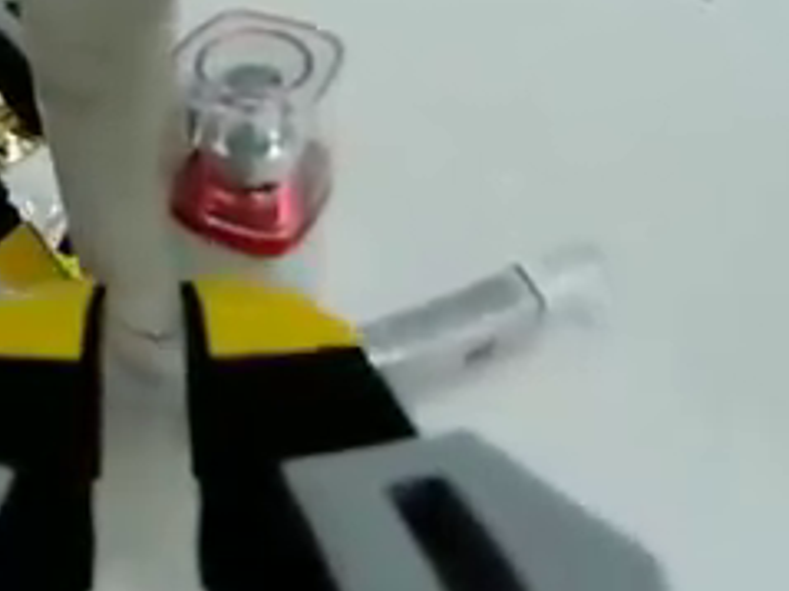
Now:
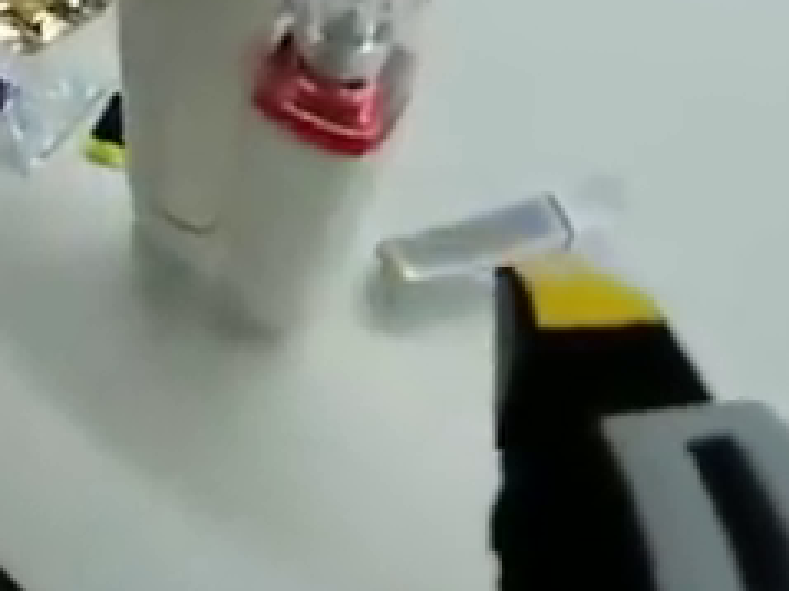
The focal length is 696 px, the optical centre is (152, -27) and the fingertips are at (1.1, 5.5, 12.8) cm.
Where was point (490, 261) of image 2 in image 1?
[454, 338]
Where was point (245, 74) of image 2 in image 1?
[163, 190]
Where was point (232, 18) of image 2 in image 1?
[143, 138]
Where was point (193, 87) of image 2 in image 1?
[120, 206]
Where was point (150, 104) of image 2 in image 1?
[87, 225]
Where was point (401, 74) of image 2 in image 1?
[319, 168]
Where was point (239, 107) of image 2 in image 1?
[163, 222]
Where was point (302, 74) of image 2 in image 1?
[214, 185]
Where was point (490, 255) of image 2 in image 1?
[453, 332]
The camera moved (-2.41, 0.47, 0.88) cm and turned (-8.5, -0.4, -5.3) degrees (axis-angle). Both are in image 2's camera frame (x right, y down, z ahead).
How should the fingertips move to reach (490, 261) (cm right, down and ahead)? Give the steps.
In image 1: (454, 338)
Lens distortion: too large to triangulate
Depth by eye ~ 22.7 cm
Right of the camera ~ 13.0 cm
Down from the camera ~ 11.0 cm
Offset = (right, down, depth) - fingertips = (13.0, 11.0, 22.7) - (1.1, 5.5, 12.8) = (11.9, 5.5, 9.9) cm
Between the fingers? no
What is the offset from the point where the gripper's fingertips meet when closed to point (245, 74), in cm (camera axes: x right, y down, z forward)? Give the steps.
In image 1: (163, 190)
Lens distortion: small
With the camera's turn undone = (163, 190) rotated by (8.5, 0.4, 5.3) degrees = (153, 81)
Parallax in x = 153 - 245 = -92 px
Pixels from centre = 153 - 152 = 1 px
Depth = (focal length * move right - pixels from centre * move ahead) / parallax = (696 * (-2.41) - 1 * 0.88) / (-92) = (-1677.36 - 0.88) / (-92) = -1678.24 / (-92) = 18.2 cm
Right of the camera = (x - centre x) * depth / focal length = (245 - 152) * 18.2 / 696 = 2.4 cm
Down from the camera = (y - centre y) * depth / focal length = (74 - (-27)) * 18.2 / 696 = 2.6 cm
Offset = (right, down, depth) - fingertips = (2.4, 2.6, 18.2) - (1.1, 5.5, 12.8) = (1.3, -2.9, 5.4) cm
Between the fingers? no
